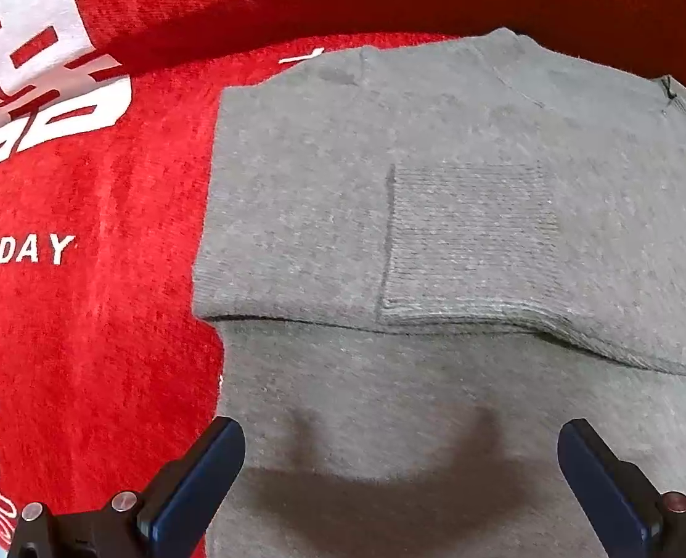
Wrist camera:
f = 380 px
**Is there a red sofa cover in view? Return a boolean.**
true

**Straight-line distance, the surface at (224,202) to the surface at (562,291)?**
16.6 centimeters

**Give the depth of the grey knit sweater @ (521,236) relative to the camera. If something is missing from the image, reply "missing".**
15.5 centimeters

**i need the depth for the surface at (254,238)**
17.6 centimeters

